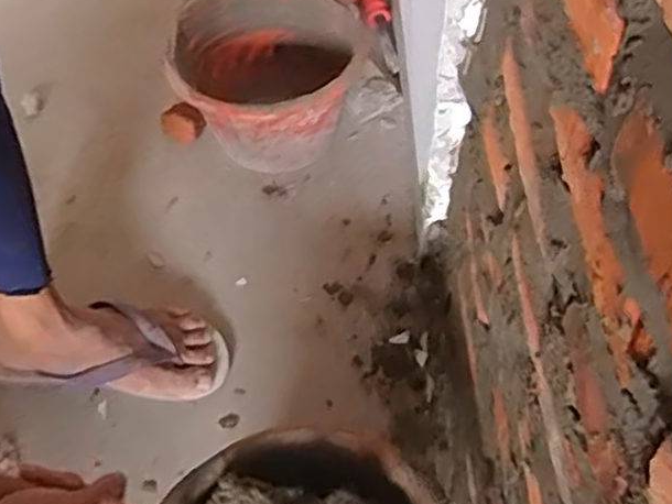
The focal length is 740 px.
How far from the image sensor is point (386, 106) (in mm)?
1037

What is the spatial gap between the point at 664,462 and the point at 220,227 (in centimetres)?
72.4

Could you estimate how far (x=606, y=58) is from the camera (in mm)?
318

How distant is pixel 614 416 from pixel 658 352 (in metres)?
0.057

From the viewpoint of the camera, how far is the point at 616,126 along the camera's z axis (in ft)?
1.011

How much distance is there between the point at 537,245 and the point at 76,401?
562mm

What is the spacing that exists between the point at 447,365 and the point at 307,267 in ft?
0.694

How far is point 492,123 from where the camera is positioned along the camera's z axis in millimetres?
584

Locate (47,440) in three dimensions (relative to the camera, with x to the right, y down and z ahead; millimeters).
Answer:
(-283, 186, 805)

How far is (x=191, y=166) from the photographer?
0.998m

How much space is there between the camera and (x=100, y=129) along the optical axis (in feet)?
3.397

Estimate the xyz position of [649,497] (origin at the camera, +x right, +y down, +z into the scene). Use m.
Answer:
(0.133, 0.103, 0.305)

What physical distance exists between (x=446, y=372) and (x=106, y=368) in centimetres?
35.6

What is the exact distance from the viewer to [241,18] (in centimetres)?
101.9

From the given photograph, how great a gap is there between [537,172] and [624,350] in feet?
0.528

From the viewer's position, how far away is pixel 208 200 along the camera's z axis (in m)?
0.968

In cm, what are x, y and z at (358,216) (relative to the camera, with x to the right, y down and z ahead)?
(3.4, -4.9, 95.3)

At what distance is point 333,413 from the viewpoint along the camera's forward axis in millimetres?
807
